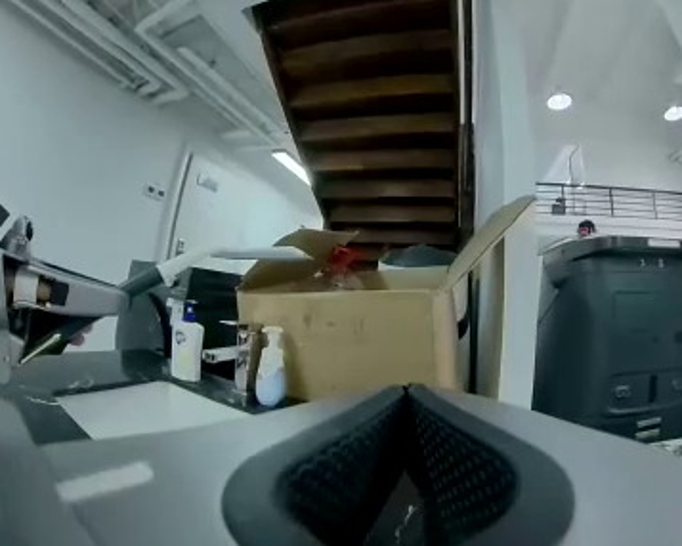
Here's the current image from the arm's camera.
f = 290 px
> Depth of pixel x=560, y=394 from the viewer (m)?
approximately 0.7 m
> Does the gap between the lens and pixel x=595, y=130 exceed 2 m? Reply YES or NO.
YES
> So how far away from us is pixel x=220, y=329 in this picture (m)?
approximately 1.3 m
